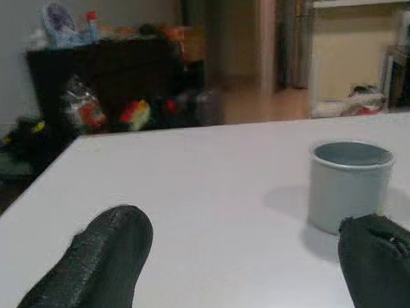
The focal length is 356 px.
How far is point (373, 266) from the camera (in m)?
0.082
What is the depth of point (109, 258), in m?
0.073
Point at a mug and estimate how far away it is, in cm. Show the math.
Pixel: (350, 185)
Opposite edges: (310, 186), (387, 189)
Size in the image = √((387 - 310)² + (189 - 186)²) = 77 px
Physical size ≈ 7.6 cm
Depth = focal length · physical size / size in the image = 356 · 7.6 / 77 = 35.1 cm
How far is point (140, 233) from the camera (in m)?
0.095
